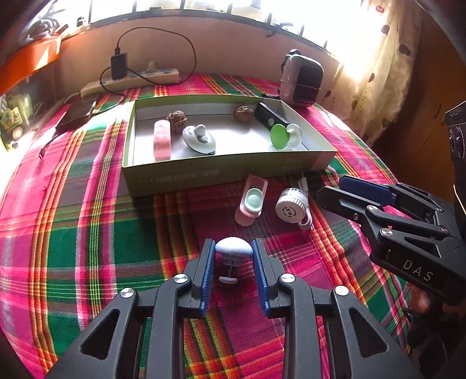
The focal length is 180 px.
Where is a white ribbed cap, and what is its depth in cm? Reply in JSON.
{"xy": [291, 206], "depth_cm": 14.4}
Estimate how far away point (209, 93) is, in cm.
33.1
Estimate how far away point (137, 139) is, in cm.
18.9
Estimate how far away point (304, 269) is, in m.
0.132
